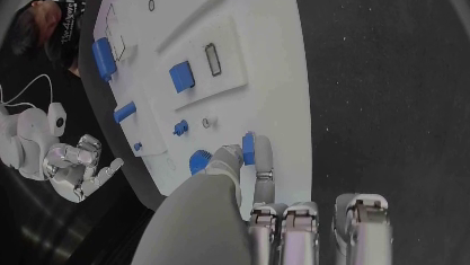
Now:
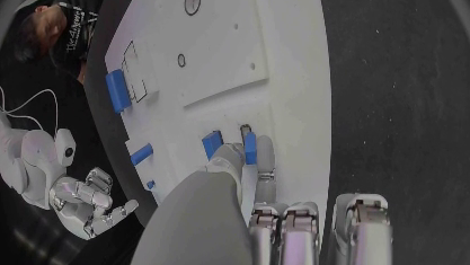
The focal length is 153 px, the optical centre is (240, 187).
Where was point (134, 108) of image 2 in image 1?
[119, 72]
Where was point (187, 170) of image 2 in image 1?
[167, 120]
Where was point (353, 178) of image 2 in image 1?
[340, 89]
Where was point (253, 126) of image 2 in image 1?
[216, 44]
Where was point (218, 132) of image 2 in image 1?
[185, 62]
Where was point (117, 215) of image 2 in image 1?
[104, 175]
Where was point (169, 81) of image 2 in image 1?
[145, 32]
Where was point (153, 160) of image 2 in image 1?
[138, 120]
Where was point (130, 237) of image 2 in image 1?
[134, 219]
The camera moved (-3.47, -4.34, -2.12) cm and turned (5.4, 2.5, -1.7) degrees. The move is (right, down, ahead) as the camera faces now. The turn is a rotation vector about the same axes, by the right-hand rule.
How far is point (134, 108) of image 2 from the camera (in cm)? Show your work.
Match in image 1: (119, 72)
Lens distortion: too large to triangulate
Depth by eye ≈ 23.0 cm
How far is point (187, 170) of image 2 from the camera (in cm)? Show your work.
Match in image 1: (167, 120)
Lens distortion: too large to triangulate
Depth by eye ≈ 23.2 cm
